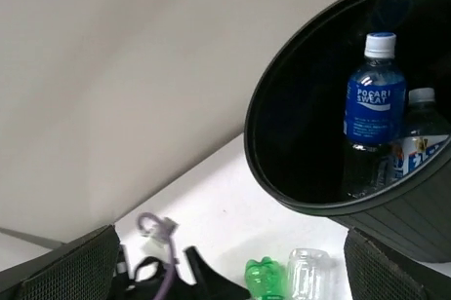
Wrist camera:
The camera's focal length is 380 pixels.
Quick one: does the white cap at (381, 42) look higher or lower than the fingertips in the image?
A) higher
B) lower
A
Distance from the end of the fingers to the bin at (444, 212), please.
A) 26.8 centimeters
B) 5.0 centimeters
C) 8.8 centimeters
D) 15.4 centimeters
A
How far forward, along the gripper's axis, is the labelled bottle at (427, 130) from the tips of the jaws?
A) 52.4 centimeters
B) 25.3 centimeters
B
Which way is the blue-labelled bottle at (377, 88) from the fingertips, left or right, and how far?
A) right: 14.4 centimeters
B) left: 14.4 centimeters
A
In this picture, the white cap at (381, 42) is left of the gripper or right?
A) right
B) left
A
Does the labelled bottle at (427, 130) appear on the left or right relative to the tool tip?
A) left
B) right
B
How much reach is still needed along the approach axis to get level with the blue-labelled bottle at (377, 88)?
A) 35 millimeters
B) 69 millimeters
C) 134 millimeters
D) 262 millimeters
D
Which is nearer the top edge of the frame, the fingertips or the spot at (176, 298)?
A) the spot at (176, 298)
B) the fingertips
B
